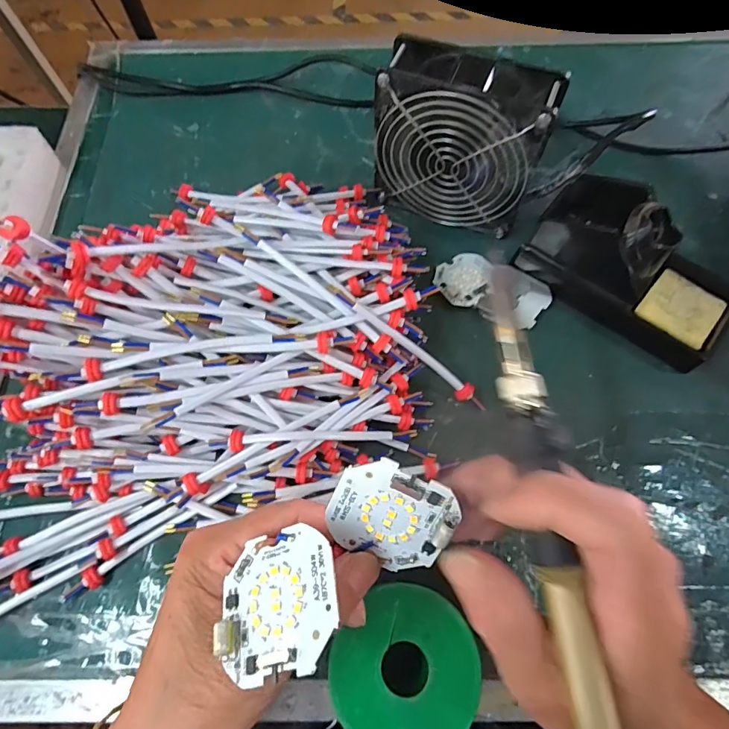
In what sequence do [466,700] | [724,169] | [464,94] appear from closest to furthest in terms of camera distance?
[466,700] → [464,94] → [724,169]

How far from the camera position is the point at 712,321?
0.323m

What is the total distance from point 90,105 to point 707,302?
1.904 feet

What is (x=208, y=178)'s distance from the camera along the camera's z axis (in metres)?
0.409

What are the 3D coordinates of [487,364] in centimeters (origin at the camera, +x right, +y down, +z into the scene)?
(9.3, 0.0, 33.8)

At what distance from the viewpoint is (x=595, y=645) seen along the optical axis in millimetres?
140

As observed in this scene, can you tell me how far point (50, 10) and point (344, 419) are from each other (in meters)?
2.344

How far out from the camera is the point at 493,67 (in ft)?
0.941

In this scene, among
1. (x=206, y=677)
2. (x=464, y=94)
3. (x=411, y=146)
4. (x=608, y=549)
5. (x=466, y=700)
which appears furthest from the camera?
(x=411, y=146)

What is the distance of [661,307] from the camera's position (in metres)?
0.330

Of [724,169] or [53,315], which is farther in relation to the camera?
[724,169]

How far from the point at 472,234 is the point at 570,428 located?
0.573ft

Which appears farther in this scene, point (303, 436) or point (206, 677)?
point (303, 436)

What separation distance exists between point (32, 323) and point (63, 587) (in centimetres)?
16.6

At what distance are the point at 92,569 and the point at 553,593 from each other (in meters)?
0.271

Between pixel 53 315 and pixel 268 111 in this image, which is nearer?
pixel 53 315

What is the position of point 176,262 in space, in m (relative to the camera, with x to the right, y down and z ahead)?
(-0.117, -0.064, 0.279)

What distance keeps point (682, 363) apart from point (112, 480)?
1.304 ft

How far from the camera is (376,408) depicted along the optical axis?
0.971 ft

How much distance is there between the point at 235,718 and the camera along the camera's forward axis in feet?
0.515

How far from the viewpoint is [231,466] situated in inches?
10.93

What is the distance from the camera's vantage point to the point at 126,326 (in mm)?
263

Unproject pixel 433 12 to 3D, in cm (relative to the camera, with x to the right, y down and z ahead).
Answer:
(25.4, -129.5, 164.6)
